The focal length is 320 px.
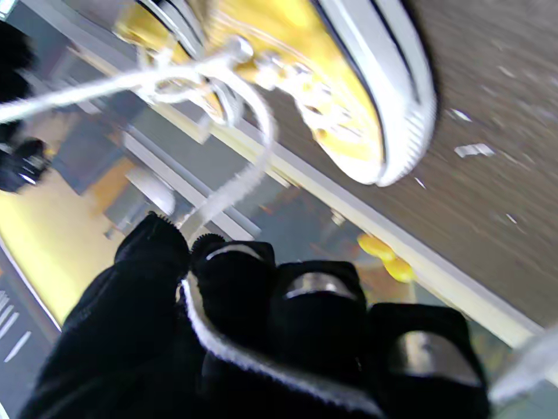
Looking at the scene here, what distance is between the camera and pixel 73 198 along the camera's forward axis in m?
0.64

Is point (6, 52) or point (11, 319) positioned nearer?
point (6, 52)

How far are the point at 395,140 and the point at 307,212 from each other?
34.0cm

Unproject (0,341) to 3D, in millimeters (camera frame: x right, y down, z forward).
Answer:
(-573, 270, 591)

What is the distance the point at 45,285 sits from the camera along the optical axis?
60.1 cm

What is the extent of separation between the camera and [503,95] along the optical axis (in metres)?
0.16

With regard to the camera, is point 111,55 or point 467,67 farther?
point 111,55

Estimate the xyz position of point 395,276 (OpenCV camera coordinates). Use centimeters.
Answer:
(16.8, 9.8, 46.9)

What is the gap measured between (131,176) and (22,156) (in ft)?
1.58

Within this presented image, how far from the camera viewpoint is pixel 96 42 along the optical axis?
749mm

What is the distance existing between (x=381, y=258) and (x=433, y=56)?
35.6 centimetres

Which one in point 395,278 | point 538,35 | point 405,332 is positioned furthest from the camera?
point 395,278

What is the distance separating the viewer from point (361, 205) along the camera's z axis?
487mm

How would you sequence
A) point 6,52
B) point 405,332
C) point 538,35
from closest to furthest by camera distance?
point 405,332, point 538,35, point 6,52

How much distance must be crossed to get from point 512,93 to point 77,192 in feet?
2.37

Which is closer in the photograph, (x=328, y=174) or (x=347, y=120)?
(x=347, y=120)

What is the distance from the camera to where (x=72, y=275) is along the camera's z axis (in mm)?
593

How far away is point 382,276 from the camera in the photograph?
473 millimetres

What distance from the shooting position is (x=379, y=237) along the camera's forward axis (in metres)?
0.48

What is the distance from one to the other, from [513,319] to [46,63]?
1.09m

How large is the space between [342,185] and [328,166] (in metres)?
0.04

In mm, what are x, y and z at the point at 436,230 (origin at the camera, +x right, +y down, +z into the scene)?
(176, 25, 372)

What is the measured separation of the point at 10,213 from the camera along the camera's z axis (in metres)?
0.67
